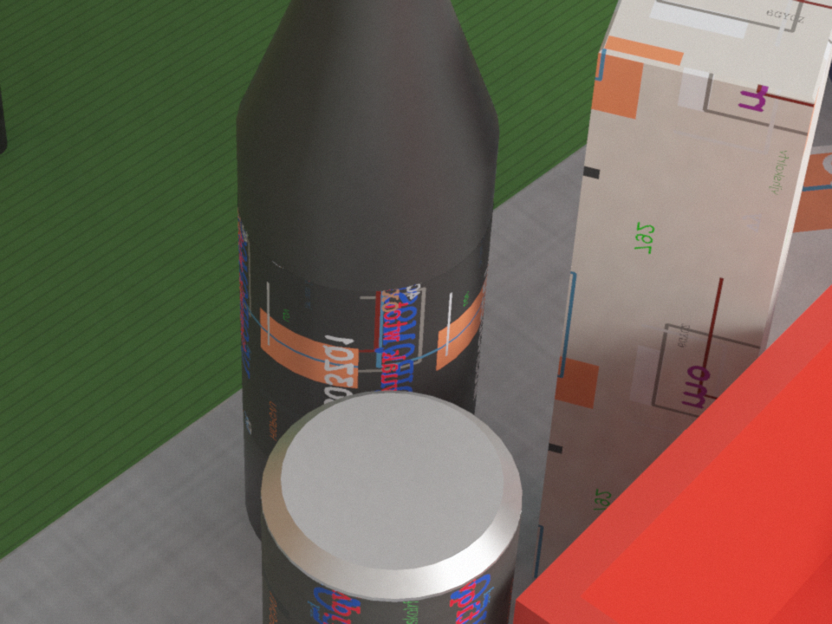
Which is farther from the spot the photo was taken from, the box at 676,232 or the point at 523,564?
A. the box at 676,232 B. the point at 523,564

B

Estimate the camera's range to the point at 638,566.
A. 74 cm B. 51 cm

B

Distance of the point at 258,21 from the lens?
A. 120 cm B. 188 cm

B

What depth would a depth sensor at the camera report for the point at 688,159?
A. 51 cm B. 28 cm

A

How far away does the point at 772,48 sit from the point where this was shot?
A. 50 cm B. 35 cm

A

